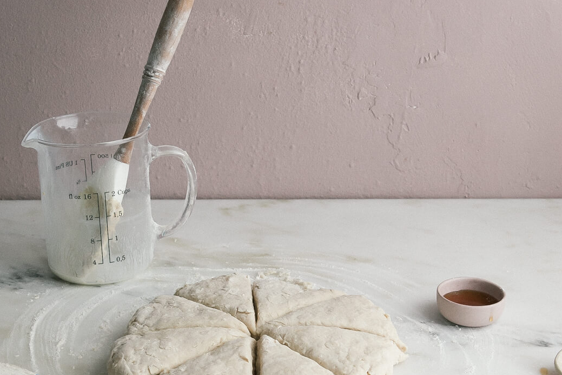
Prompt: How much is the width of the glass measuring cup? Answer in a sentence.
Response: The width across the glass measuring cup works out to 12.6 cm.

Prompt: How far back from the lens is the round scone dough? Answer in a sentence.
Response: The camera depth at the round scone dough is 75.1 cm.

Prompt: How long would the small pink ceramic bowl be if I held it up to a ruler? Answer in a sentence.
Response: The longest measurement of the small pink ceramic bowl is around 5.2 cm.

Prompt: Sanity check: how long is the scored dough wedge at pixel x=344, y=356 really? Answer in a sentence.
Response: Measured end to end, the scored dough wedge at pixel x=344, y=356 is approximately 9.2 cm.

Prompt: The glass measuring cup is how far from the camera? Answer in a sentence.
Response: The depth of the glass measuring cup is 83.2 cm.

